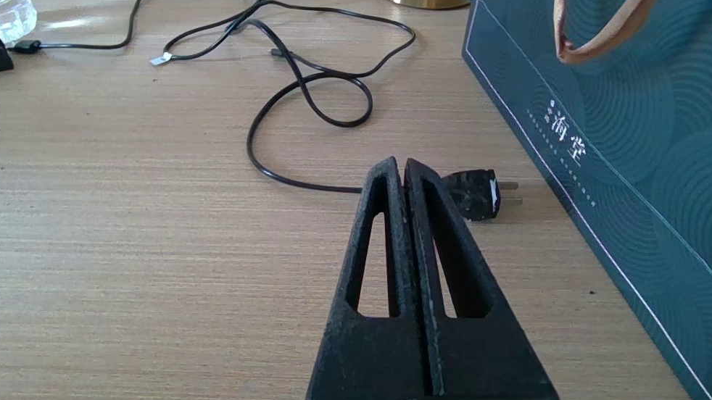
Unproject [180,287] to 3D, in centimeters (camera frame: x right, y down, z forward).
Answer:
(-9.7, 4.8, 26.1)

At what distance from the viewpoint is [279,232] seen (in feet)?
0.934

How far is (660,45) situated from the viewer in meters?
0.195

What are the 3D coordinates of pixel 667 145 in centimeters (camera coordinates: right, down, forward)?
(13.6, -2.4, 20.3)

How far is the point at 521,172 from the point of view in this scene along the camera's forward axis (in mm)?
318

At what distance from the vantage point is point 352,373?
0.072 meters

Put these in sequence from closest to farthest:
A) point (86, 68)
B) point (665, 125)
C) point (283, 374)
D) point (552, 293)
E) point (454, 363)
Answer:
point (454, 363), point (665, 125), point (283, 374), point (552, 293), point (86, 68)

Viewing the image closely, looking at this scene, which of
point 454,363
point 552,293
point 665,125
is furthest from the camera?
point 552,293

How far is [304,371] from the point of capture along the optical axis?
22.8cm

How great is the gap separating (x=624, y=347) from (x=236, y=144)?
269 millimetres

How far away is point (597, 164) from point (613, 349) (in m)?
0.097

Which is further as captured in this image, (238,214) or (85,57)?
(85,57)

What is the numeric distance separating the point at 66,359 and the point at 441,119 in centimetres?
27.7

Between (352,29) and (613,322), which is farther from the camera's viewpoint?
(352,29)

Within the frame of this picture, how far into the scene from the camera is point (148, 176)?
1.038ft

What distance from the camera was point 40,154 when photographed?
1.092ft

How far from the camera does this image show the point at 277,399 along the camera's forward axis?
0.221 metres

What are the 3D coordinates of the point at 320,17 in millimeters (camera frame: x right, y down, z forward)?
(-36, -179, 458)

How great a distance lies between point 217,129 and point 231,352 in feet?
0.575

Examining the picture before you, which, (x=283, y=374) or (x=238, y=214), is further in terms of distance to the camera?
(x=238, y=214)

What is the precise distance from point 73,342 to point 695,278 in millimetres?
297

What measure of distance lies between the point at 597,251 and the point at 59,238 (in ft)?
1.046

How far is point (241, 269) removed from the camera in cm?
26.8
